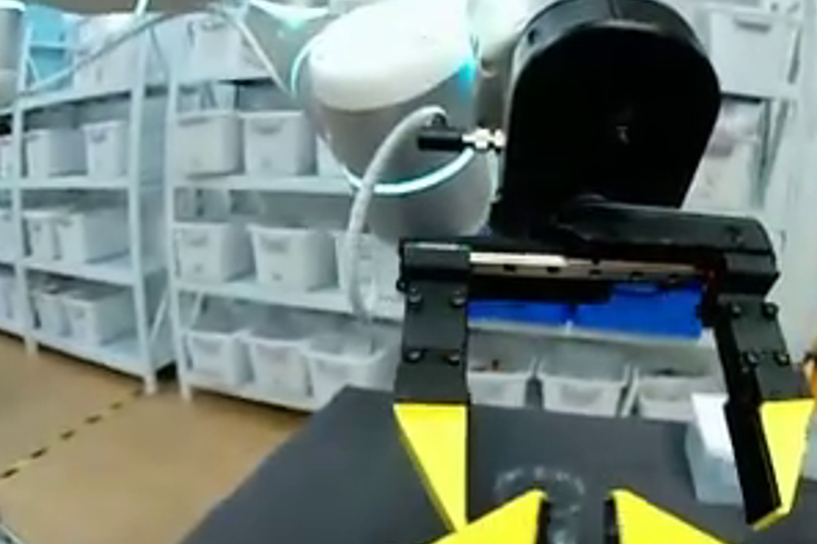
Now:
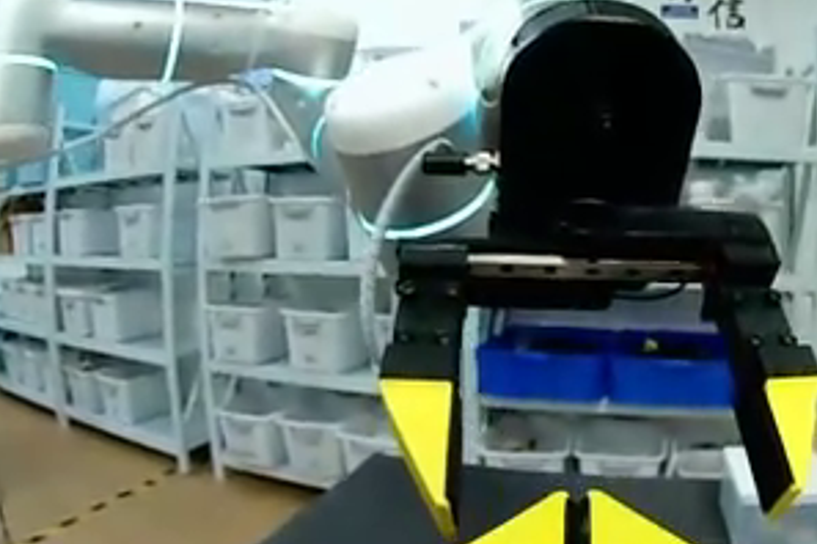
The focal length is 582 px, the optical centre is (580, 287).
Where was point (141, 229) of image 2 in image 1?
[108, 147]
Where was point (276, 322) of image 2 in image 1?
[243, 239]
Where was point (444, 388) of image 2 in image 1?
[459, 413]
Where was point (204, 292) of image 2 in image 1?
[172, 210]
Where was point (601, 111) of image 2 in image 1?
[614, 117]
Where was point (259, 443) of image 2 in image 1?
[225, 362]
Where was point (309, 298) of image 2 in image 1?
[276, 214]
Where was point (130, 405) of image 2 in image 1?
[97, 326]
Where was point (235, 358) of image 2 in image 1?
[201, 276]
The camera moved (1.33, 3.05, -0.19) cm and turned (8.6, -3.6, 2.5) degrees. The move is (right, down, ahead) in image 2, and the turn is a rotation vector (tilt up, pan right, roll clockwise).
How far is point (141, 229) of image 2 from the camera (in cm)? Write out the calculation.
Same point in image 1: (108, 147)
Lens distortion: too large to triangulate
Estimated depth ≈ 204.2 cm
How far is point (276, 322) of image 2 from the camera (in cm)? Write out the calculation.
Same point in image 1: (243, 239)
Lens distortion: too large to triangulate
Estimated depth ≈ 211.0 cm
